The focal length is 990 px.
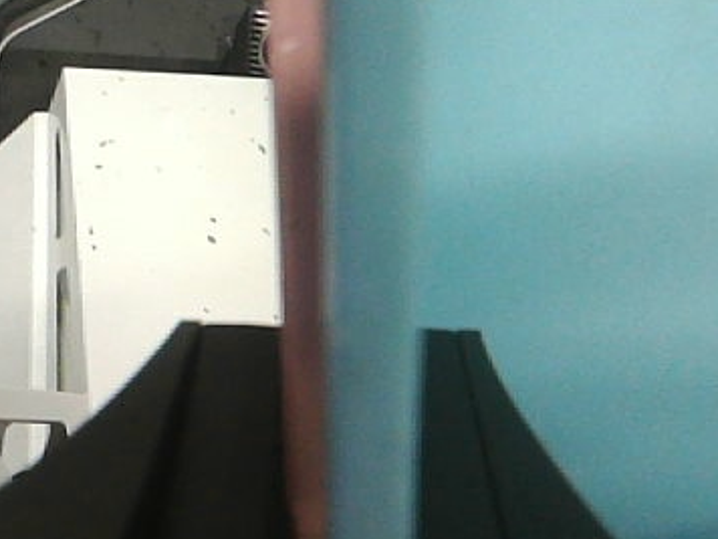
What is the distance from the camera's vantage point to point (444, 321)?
0.543 feet

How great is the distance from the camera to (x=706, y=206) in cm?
16.4

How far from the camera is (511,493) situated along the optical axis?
0.09 meters

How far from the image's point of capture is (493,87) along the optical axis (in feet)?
0.50

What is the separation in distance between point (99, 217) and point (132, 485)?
0.60 m

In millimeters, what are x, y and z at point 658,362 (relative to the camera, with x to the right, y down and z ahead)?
(50, 15, 171)

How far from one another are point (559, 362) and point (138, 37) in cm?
86.7

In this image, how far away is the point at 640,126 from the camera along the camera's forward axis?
0.16 m

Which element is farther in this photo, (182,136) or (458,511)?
(182,136)

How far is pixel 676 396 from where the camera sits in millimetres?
173

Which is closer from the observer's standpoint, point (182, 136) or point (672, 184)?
point (672, 184)

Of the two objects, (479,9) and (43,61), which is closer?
(479,9)

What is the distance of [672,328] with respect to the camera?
170 mm

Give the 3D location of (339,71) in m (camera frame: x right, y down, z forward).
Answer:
(-0.001, -0.015, 0.075)

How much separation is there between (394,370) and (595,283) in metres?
0.07

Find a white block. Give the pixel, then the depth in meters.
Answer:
(162, 202), 0.667 meters

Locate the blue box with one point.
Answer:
(658, 152)

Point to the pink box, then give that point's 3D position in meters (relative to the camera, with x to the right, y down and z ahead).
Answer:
(293, 152), at (-0.006, -0.010, 0.085)

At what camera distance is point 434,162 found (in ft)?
0.51

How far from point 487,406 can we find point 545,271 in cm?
6.7
